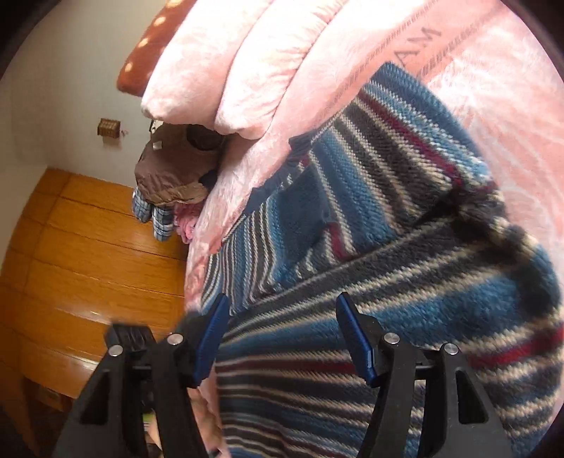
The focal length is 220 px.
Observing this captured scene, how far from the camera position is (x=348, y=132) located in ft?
0.629

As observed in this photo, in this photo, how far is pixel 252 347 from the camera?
0.913 feet

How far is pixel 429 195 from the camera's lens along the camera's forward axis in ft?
0.346

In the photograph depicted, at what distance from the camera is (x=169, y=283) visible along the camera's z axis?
1868 millimetres

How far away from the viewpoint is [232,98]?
41.0 centimetres

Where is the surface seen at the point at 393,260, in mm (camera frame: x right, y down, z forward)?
(80, 14, 140)

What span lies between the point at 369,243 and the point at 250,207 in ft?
0.884

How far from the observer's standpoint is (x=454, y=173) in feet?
0.286

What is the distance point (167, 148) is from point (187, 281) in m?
0.568

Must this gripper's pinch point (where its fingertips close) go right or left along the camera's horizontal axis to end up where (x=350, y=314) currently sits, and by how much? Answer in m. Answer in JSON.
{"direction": "right", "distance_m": 0.031}

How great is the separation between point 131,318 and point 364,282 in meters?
2.026

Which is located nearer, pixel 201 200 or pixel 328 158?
pixel 328 158

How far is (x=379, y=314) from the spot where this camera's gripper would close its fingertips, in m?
0.072

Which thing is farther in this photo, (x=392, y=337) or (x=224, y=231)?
(x=224, y=231)

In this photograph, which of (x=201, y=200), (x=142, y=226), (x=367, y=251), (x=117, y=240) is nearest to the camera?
(x=367, y=251)

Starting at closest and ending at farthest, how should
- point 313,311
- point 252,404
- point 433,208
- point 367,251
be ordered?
point 433,208, point 367,251, point 313,311, point 252,404

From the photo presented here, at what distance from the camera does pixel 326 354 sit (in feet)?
0.560

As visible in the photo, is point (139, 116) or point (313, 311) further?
point (139, 116)

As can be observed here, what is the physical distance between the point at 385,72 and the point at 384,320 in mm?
227

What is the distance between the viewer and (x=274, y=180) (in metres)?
0.333

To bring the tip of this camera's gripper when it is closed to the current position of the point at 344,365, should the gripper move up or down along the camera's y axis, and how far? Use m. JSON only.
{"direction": "down", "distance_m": 0.067}

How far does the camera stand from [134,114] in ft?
4.373

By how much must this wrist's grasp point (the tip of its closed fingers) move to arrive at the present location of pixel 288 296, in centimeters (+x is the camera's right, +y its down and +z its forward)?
(0.6, 2.7, 11.0)

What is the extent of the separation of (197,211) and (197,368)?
3.221 feet

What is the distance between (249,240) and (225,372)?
0.249 meters

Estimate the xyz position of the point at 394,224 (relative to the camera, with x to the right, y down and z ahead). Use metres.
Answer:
(0.080, -0.011, 0.138)

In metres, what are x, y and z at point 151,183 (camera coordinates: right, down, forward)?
(-0.554, -0.239, 0.774)
